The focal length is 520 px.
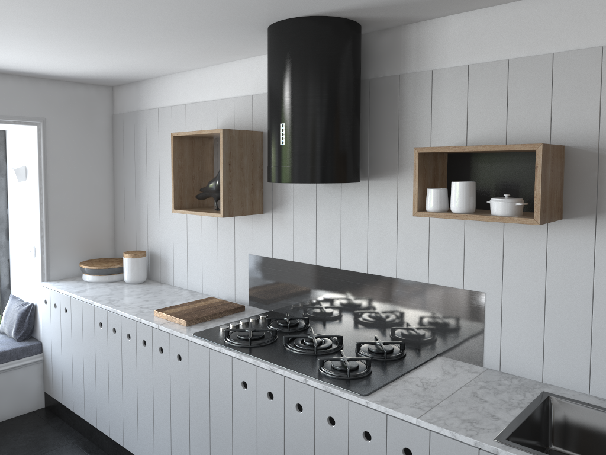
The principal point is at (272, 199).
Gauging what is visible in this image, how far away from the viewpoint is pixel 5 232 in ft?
13.1

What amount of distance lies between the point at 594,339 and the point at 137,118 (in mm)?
3019

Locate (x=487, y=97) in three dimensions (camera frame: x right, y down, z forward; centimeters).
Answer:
(83, -39, 201)

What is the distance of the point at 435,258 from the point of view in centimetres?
219

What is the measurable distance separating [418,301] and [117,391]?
1.78m

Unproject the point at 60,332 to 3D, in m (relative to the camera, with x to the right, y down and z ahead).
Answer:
(-1.40, 0.88, 3.44)

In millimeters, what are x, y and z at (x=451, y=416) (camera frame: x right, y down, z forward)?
(569, 690, 1662)

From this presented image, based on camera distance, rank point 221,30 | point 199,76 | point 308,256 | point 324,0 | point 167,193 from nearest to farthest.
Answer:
1. point 324,0
2. point 221,30
3. point 308,256
4. point 199,76
5. point 167,193

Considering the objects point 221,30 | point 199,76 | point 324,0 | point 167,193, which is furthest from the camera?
point 167,193

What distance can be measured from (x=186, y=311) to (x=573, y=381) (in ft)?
5.83

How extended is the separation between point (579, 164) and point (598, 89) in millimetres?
255

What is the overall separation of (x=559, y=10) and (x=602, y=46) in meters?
0.20

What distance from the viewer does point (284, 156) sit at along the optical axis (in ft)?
7.19

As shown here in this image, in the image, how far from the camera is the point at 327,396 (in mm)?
1894

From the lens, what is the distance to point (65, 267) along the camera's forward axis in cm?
375

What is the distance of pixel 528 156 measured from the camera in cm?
192

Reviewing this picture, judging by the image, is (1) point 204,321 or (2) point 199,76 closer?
(1) point 204,321

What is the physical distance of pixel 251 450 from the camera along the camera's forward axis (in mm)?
2193

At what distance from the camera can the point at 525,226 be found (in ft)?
6.36

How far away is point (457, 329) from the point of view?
7.01 ft

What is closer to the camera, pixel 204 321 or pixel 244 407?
pixel 244 407

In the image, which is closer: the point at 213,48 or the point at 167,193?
the point at 213,48

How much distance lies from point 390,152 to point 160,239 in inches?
74.2
